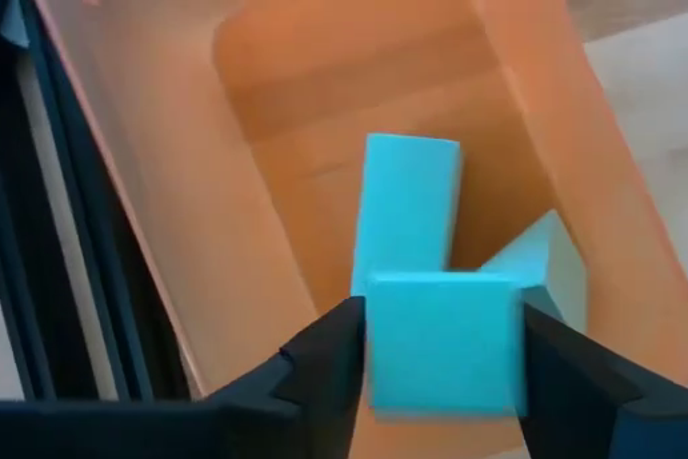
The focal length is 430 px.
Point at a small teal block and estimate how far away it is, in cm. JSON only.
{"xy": [444, 315], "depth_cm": 8.4}
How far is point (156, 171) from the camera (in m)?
0.143
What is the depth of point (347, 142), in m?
0.177
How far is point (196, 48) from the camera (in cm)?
18.3
